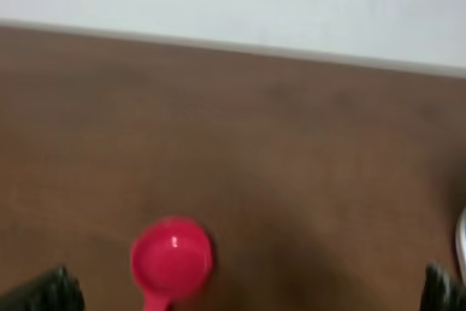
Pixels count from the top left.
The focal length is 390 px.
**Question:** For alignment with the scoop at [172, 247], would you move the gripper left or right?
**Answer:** left

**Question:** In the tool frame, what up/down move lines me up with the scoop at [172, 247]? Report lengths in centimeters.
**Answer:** 14.9 down

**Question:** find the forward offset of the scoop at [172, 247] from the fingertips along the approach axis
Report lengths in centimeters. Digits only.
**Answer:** 19.9

